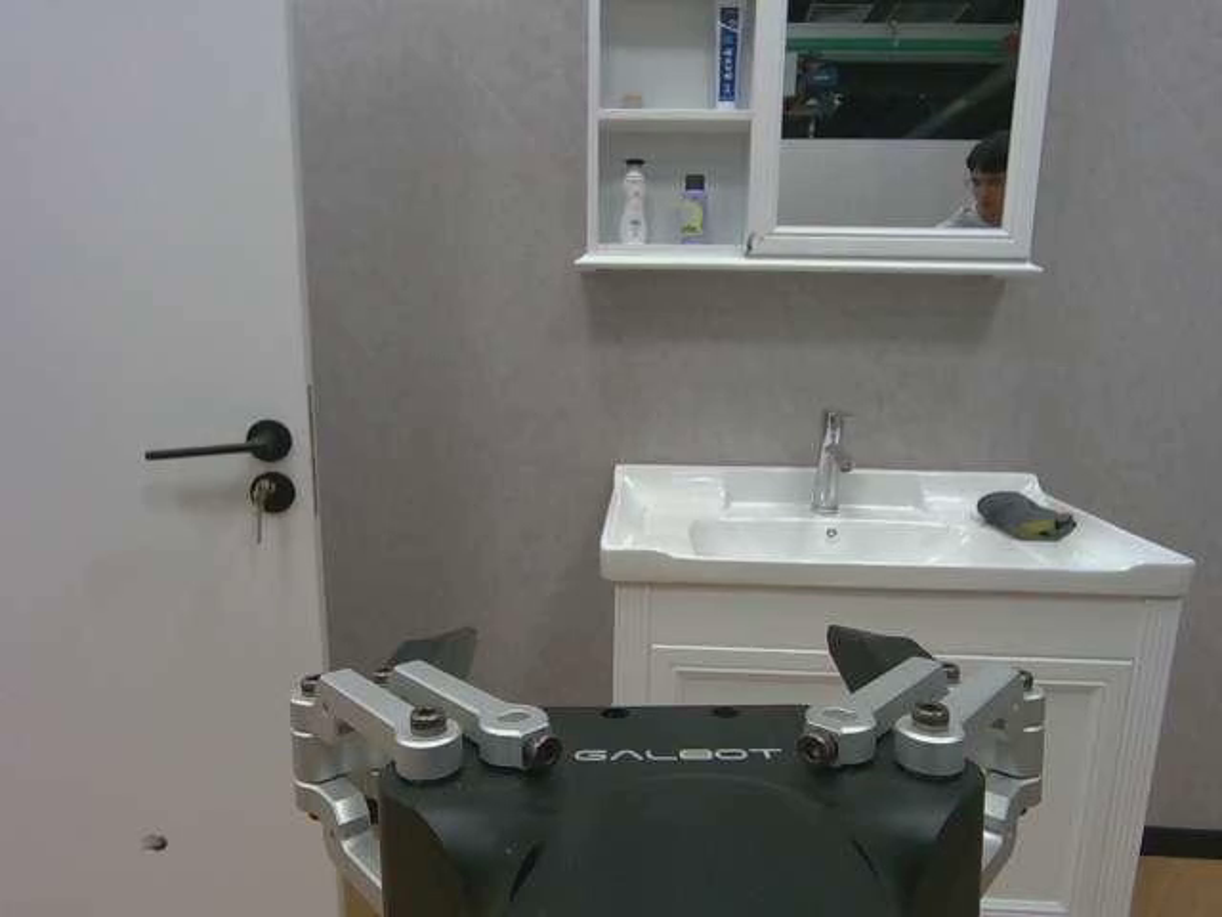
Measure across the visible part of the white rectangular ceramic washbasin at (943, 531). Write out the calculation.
Real size: about 80.6 cm
Edges: (604, 522), (1142, 537)
Size in pixels = sqrt((1142 - 604)^2 + (537 - 522)^2) = 538 px
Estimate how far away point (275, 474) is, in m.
0.931
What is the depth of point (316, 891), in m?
1.048
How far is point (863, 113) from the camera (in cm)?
127.7
